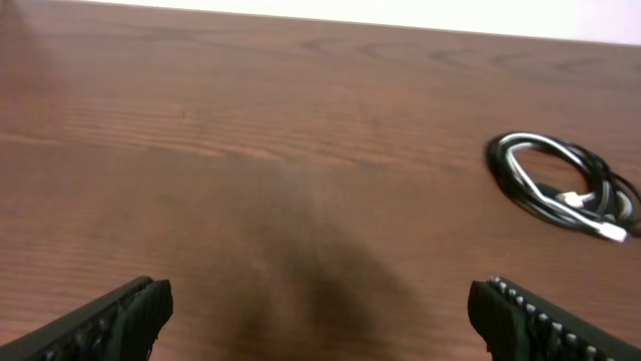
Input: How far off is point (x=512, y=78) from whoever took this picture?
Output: It's 46.5 centimeters away.
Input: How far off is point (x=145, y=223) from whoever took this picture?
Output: It's 26.8 centimeters away.
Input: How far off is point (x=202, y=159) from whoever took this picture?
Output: It's 32.0 centimeters away.
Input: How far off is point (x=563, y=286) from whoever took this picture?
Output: It's 25.3 centimeters away.
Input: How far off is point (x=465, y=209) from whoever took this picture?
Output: It's 29.9 centimeters away.
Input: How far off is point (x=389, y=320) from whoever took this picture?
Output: It's 22.8 centimeters away.
